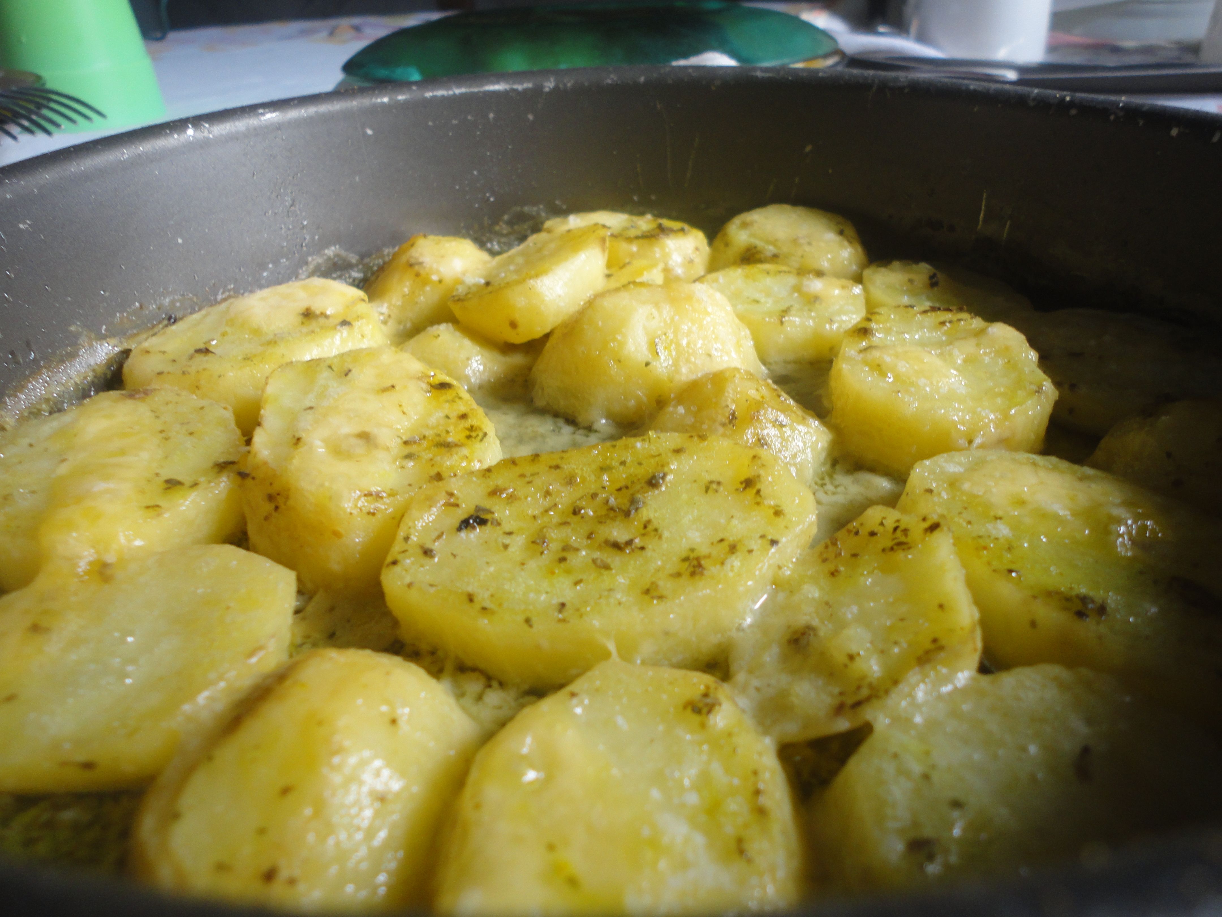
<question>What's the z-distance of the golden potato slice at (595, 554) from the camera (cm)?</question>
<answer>15.4 cm</answer>
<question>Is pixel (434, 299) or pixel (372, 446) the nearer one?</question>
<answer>pixel (372, 446)</answer>
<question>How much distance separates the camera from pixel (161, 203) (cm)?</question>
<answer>20.9 cm</answer>
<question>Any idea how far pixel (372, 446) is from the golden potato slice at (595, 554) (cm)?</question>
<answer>4.2 cm</answer>
